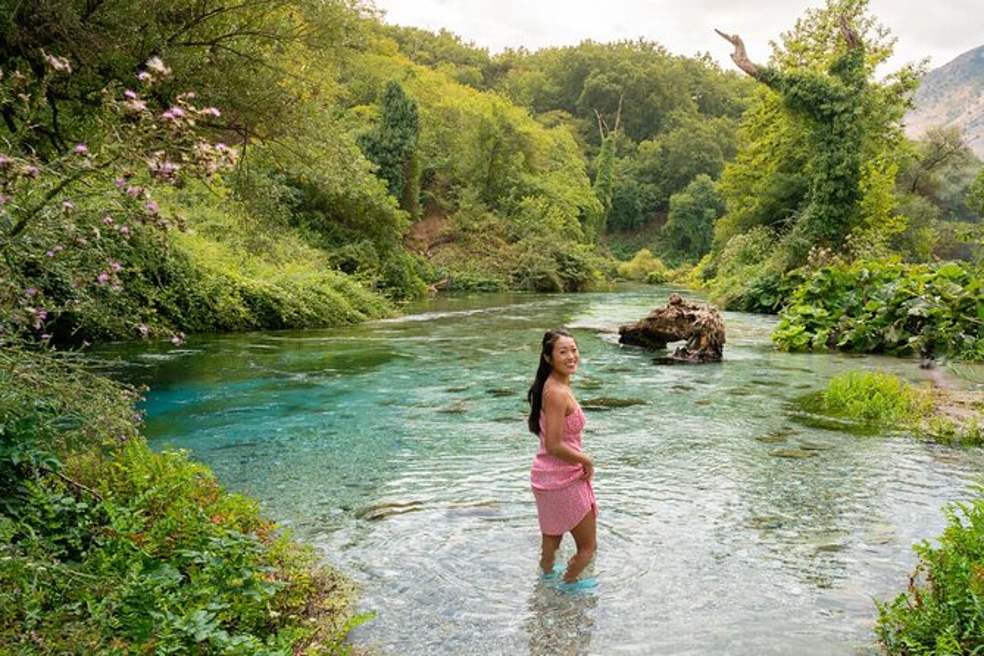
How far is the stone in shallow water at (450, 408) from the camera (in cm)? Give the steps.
Endpoints: (437, 410), (468, 409)
Physical size ≈ 38.8 cm
Size in pixels = √((468 - 437)² + (410 - 409)²) = 31 px
Focal length ≈ 790 px
Depth = focal length · physical size / size in pixels = 790 · 38.8 / 31 = 988.8 cm
